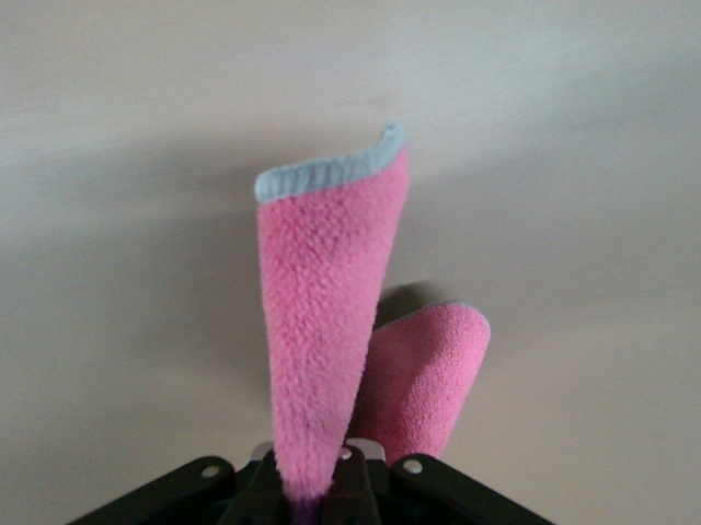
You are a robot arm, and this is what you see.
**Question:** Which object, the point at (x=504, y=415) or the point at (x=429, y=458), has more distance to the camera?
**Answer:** point at (x=504, y=415)

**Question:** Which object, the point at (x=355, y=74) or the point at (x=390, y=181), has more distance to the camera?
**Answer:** point at (x=355, y=74)

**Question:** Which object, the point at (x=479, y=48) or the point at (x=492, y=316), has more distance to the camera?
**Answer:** point at (x=492, y=316)

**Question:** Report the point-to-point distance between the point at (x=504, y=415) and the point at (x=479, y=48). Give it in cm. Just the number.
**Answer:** 22.3

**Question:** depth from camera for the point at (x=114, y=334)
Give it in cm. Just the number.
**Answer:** 25.4

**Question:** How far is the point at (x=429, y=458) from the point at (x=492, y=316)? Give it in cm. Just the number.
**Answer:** 16.1

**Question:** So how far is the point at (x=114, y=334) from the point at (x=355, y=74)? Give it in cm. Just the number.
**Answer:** 20.5

